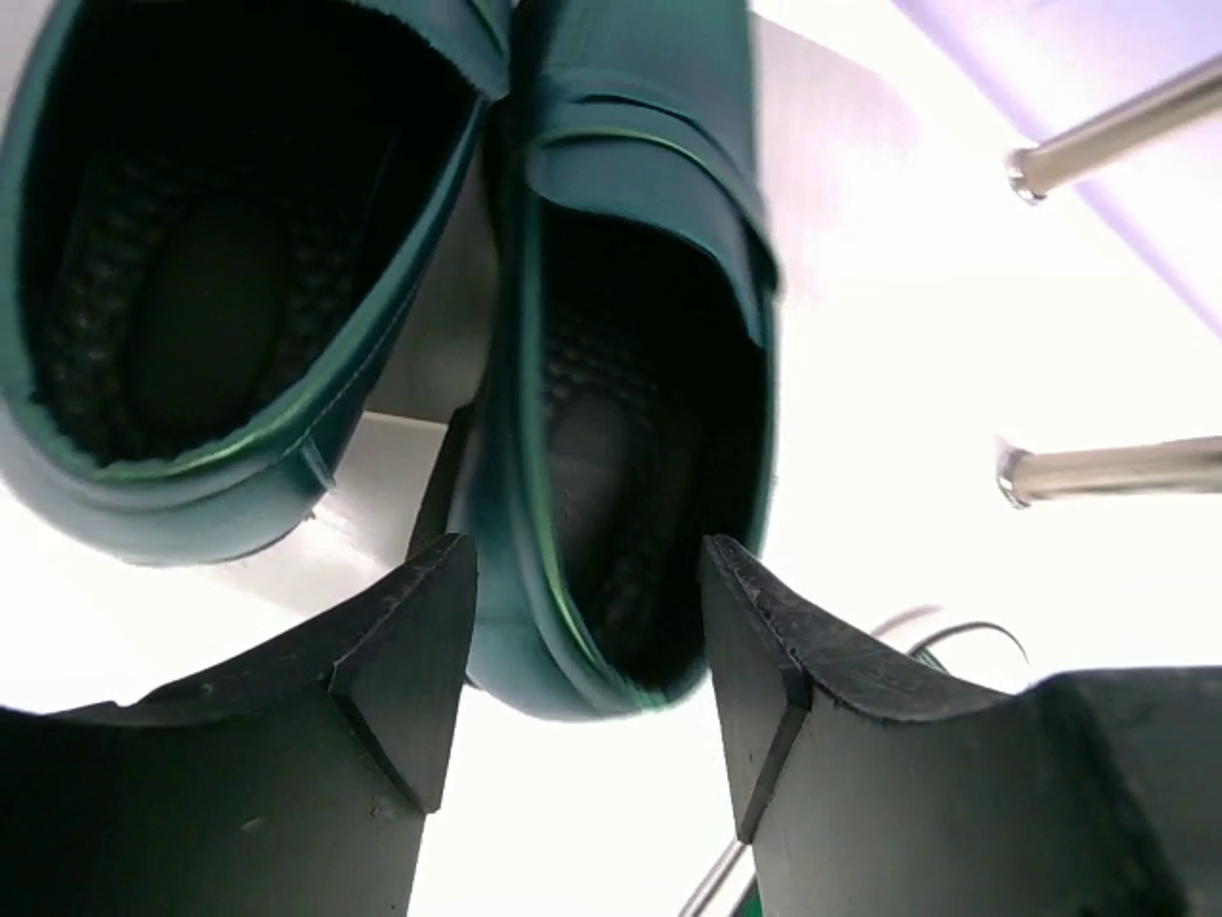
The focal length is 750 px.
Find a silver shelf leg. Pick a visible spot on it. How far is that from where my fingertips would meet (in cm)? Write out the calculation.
Where the fingertips would meet: pixel (586, 550), depth ≈ 14.9 cm
Silver shelf leg: pixel (1190, 96), depth ≈ 30.9 cm
Ahead = object depth − fingertip depth = 30.9 − 14.9 = 16.0 cm
Right of the fingertips ≈ 24.6 cm
Down from the fingertips ≈ -17.2 cm
Distance = √(ahead² + right² + down²) = √(16.0² + 24.6² + (-17.2)²) = 34.0 cm
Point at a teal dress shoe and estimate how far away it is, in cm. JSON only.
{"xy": [613, 440], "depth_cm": 23.4}
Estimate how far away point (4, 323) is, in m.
0.121
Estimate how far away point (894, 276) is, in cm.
33.7
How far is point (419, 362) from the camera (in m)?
0.245
